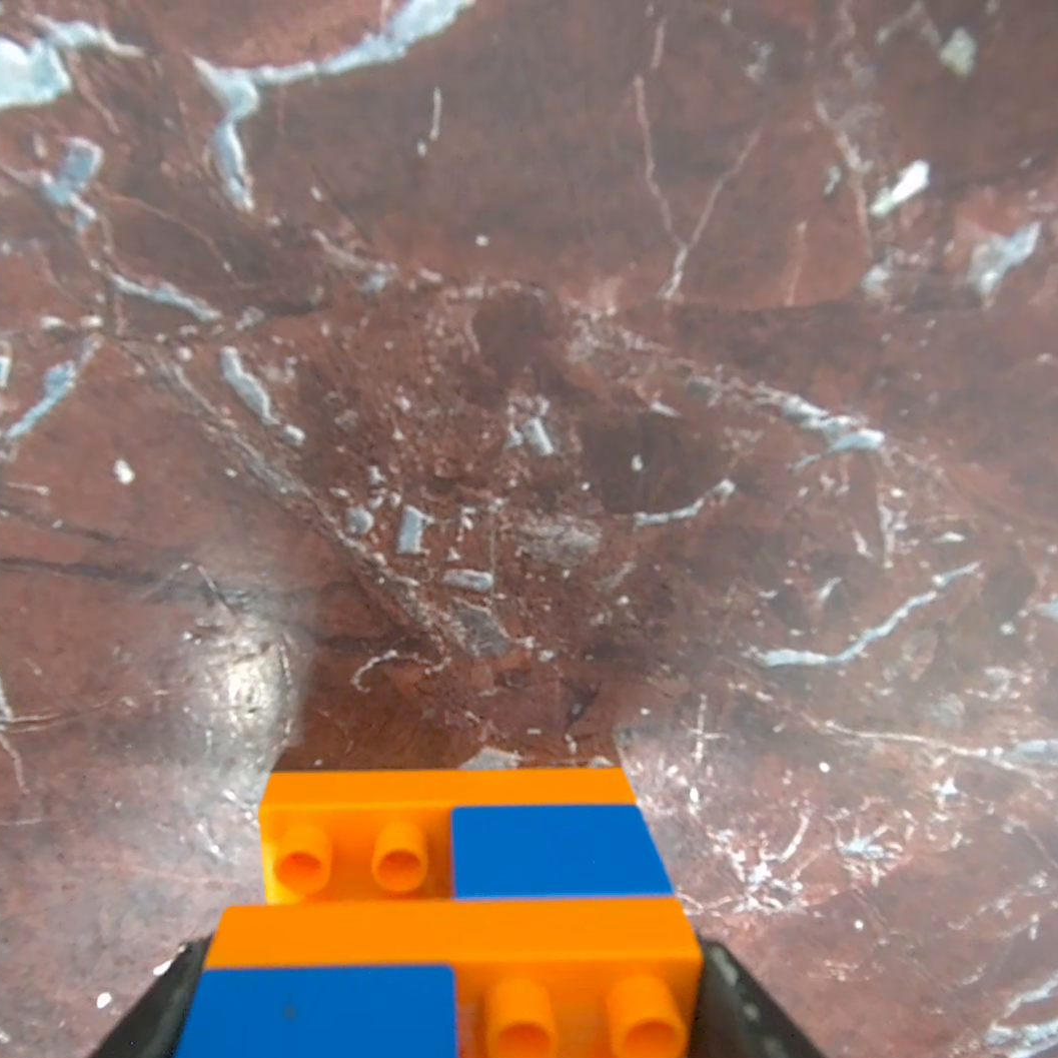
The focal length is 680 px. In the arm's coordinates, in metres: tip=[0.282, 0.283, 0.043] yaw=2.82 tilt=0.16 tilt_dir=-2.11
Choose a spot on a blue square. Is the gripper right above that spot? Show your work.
Blue square: at (316, 1053)
Going straight down, the gripper lands at: (454, 974)
Gap right in the picture: about -0.015 m
Gap up in the picture: about 0.012 m, after correcting for the viewing angle (in raw pixels, the point is below the landing spot)
Picture right, in the arm's axes = (cos(yaw), sin(yaw)) = (cos(2.82), sin(2.82)) = (-0.949, 0.316)
Picture up, in the arm's axes = (-sin(yaw), cos(yaw)) = (-0.316, -0.949)
Move = gap right * picture right + gap up * picture up = -0.015 * (-0.949, 0.316) + 0.012 * (-0.316, -0.949) = (0.010, -0.016) m
Goal = tip + move = (0.282, 0.283) + (0.010, -0.016) = (0.292, 0.267) m
Distance to move = sqrt(0.010^2 + (-0.016)^2) = 0.019 m
Lined up (within 0.02 m)? 0.019 < 0.02, so yes
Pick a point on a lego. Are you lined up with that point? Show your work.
Lego: at (577, 978)
Going straight down, the gripper lands at: (454, 974)
Gap right in the picture: about 0.015 m
Gap up in the picture: about 0.010 m
Picture right, in the arm's axes = (cos(yaw), sin(yaw)) = (cos(2.82), sin(2.82)) = (-0.949, 0.316)
Picture up, in the arm's axes = (-sin(yaw), cos(yaw)) = (-0.316, -0.949)
Move = gap right * picture right + gap up * picture up = 0.015 * (-0.949, 0.316) + 0.010 * (-0.316, -0.949) = (-0.017, -0.005) m
Goal = tip + move = (0.282, 0.283) + (-0.017, -0.005) = (0.265, 0.278) m
Distance to move = sqrt((-0.017)^2 + (-0.005)^2) = 0.018 m
Lined up (within 0.02 m)? 0.018 < 0.02, so yes
